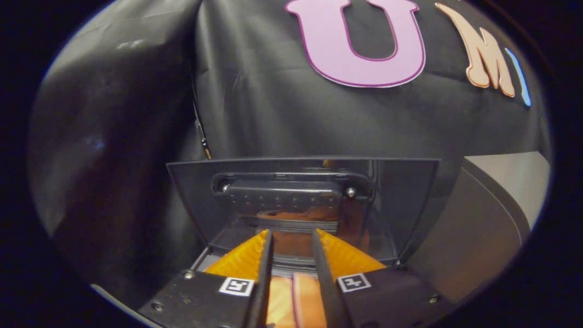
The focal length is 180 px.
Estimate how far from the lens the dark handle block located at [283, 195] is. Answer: about 18.5 cm
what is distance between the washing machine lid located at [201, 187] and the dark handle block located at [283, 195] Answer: about 12.4 cm
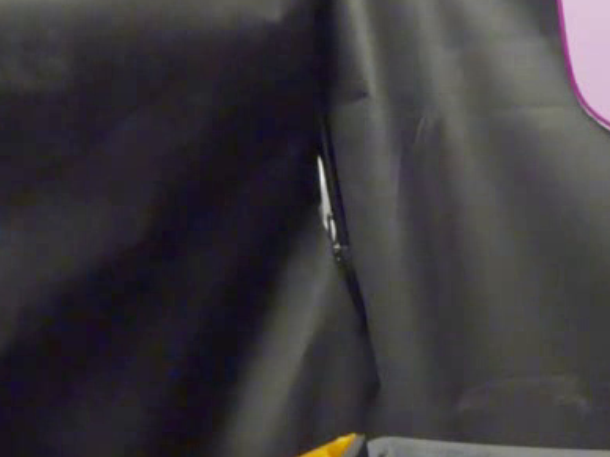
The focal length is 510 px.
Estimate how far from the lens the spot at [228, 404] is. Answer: about 47.3 cm
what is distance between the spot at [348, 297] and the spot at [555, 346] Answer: about 23.1 cm
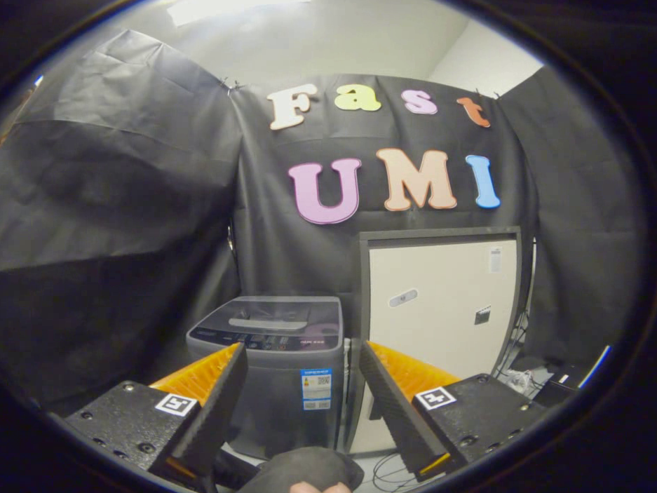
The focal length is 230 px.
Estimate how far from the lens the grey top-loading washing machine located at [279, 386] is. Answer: about 37.0 cm
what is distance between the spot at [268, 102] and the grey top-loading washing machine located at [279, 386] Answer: about 124.7 cm
